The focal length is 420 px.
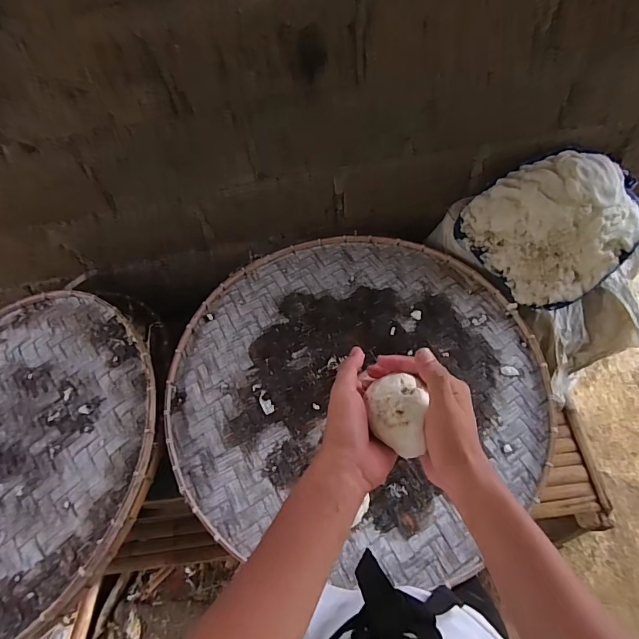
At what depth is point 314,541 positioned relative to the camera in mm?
359

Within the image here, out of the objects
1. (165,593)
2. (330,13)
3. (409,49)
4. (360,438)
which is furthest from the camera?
(165,593)

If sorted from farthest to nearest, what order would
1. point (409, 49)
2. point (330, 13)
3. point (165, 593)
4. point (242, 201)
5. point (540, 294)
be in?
point (165, 593) → point (242, 201) → point (540, 294) → point (409, 49) → point (330, 13)

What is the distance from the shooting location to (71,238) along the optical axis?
0.941 m

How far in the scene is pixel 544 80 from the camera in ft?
2.529

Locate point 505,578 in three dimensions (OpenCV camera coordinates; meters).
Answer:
(0.160, 0.223, 0.364)

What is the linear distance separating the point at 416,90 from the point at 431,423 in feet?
2.085

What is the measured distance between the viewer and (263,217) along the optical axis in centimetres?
98.4

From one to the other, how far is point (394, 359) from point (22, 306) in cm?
97.1

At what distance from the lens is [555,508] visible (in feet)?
2.922

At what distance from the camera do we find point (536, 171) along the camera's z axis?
0.833m

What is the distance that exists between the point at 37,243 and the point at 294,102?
0.639 m

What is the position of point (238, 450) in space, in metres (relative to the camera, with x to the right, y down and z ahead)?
(-0.145, 0.236, 0.759)

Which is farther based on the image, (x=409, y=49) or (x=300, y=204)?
(x=300, y=204)

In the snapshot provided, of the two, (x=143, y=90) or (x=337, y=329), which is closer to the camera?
(x=143, y=90)

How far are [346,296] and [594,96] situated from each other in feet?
2.026

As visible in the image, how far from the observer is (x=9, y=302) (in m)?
1.044

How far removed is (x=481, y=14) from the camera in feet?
2.170

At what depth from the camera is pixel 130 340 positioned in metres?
0.879

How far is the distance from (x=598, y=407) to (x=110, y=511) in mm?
1395

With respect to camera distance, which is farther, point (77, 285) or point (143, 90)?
point (77, 285)

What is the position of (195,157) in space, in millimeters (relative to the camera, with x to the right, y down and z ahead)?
(-237, -312, 810)

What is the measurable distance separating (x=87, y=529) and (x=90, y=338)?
0.385m
